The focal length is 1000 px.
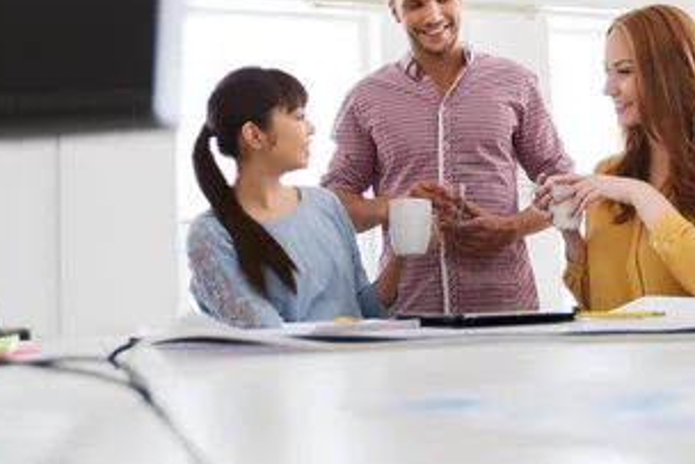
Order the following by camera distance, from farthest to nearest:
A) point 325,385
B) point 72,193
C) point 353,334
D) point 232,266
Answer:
1. point 72,193
2. point 232,266
3. point 353,334
4. point 325,385

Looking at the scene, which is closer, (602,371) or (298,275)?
(602,371)

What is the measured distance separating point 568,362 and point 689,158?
1.13 metres

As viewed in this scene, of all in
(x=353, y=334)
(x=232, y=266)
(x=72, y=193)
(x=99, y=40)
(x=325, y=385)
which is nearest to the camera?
(x=99, y=40)

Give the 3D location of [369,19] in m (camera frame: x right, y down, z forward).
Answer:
(0.13, -1.24, 5.75)

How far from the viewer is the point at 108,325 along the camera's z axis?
168 inches

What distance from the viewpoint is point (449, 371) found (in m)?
0.50

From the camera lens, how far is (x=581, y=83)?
244 inches

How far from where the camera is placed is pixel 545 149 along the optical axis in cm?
200

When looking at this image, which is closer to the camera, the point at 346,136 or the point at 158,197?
the point at 346,136

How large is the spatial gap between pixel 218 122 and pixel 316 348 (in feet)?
4.49

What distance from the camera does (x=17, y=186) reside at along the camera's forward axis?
13.7 feet

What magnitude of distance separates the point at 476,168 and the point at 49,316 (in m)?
2.73

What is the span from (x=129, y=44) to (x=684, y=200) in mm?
1358

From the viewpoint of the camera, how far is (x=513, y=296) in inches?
72.8

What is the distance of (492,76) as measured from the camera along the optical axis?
76.9 inches

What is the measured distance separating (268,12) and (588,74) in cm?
209

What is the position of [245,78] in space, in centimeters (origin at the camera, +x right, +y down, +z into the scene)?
(-20, -31, 201)

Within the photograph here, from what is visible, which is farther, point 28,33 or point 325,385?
point 325,385

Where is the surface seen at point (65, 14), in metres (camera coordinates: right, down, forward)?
(-0.09, -0.07, 0.33)

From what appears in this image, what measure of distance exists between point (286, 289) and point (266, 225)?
19 cm

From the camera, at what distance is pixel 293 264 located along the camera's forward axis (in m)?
1.75

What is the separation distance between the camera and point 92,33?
33 centimetres
